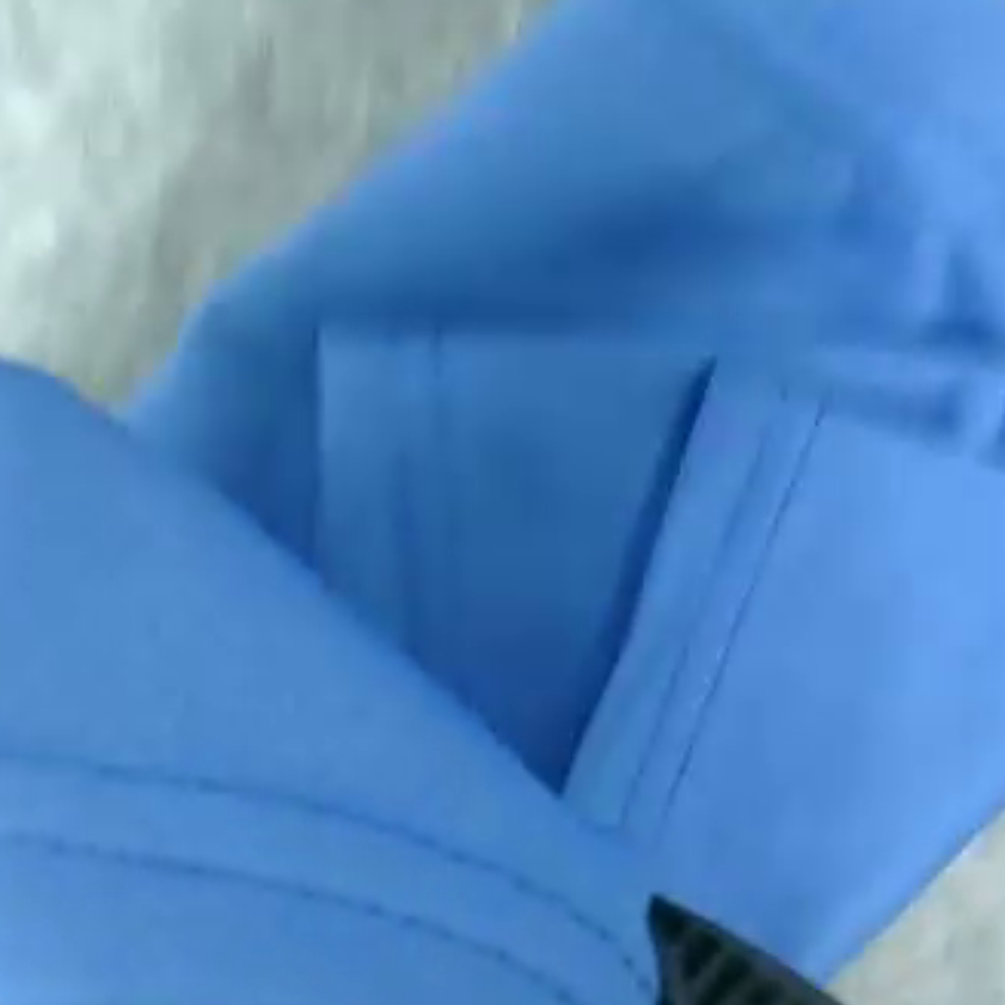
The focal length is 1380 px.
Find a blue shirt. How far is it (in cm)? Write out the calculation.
Pixel: (700, 543)
Opposite edges: (192, 322), (929, 876)
Span in pixels = sqrt((929 - 192)**2 + (876 - 322)**2) = 922 px
Physical span ~ 13.5 cm
Depth = focal length * physical span / span in pixels = 1380 * 13.5 / 922 = 20.2 cm
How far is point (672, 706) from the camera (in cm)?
20.1
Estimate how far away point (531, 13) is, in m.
0.202
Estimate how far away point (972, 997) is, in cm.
23.0
